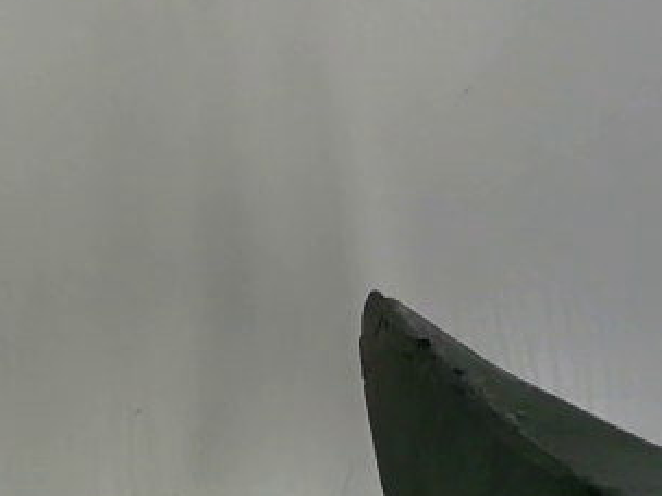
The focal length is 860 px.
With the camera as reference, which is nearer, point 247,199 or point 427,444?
point 427,444

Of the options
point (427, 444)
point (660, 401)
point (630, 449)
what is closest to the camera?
point (630, 449)

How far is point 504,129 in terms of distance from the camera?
0.866ft

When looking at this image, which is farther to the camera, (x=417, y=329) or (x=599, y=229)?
(x=599, y=229)

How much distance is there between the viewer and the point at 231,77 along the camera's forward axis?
26.8cm

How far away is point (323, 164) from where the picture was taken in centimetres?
26.4

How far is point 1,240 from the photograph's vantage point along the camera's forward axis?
0.26m

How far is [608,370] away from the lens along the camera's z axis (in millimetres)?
254

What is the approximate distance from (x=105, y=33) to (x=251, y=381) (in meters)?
0.12

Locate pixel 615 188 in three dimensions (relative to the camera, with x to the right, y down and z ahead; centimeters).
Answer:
(8.0, -1.8, 26.1)

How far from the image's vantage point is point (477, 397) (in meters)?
0.10

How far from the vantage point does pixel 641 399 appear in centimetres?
25.2

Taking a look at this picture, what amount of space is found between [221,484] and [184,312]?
5.1cm

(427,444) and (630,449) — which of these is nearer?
(630,449)

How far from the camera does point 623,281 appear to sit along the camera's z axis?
0.844 ft

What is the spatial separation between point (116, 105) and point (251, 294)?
75 millimetres

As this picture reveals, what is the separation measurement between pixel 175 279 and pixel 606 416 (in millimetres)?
128

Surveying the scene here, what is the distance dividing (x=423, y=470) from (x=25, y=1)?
0.23 meters

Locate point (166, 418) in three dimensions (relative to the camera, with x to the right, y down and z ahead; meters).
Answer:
(-0.049, 0.051, 0.254)

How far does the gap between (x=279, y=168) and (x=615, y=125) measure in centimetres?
9.9

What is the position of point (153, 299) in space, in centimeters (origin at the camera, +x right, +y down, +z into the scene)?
(-5.5, 1.6, 25.9)

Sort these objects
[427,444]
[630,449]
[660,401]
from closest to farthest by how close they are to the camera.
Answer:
[630,449]
[427,444]
[660,401]

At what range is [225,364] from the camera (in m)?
0.26
